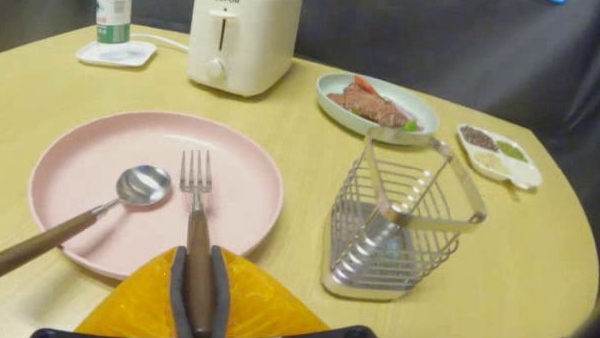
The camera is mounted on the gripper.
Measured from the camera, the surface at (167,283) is 112 millimeters away.
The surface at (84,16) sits 715 millimeters from the camera.
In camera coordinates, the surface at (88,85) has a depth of 384 millimeters.
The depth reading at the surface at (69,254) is 153 millimeters.
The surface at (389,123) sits 425 millimeters from the camera.
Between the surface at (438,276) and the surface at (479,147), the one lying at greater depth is the surface at (479,147).
